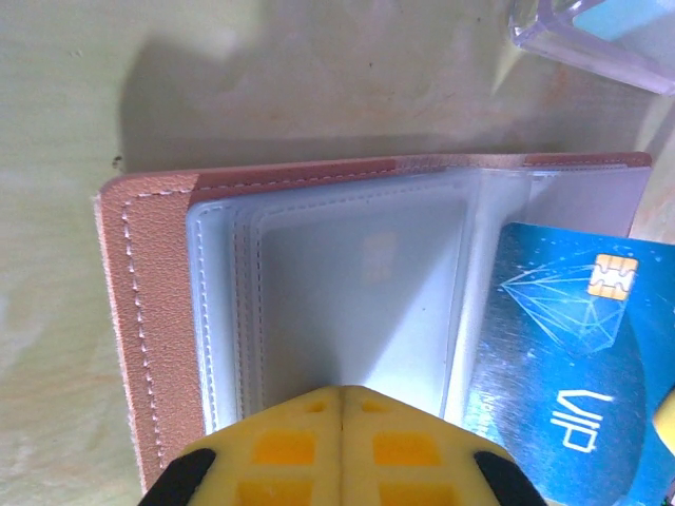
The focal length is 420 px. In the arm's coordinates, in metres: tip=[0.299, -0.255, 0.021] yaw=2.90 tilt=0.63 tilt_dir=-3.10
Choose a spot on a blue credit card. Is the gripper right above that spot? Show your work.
Blue credit card: at (570, 337)
Where the gripper would land: (342, 382)
Offset right in the image ~ 0.053 m
Offset up in the image ~ 0.006 m
Image right, in the arm's axes = (cos(yaw), sin(yaw)) = (cos(2.90), sin(2.90)) = (-0.971, 0.239)
Image up, in the arm's axes = (-sin(yaw), cos(yaw)) = (-0.239, -0.971)
Move = offset right * image right + offset up * image up = 0.053 * (-0.971, 0.239) + 0.006 * (-0.239, -0.971) = (-0.053, 0.007) m
Target = tip + move = (0.299, -0.255) + (-0.053, 0.007) = (0.246, -0.248) m
Distance to move = sqrt((-0.053)**2 + 0.007**2) = 0.053 m
Lined up (within 0.02 m)? 0.053 >= 0.02, so no
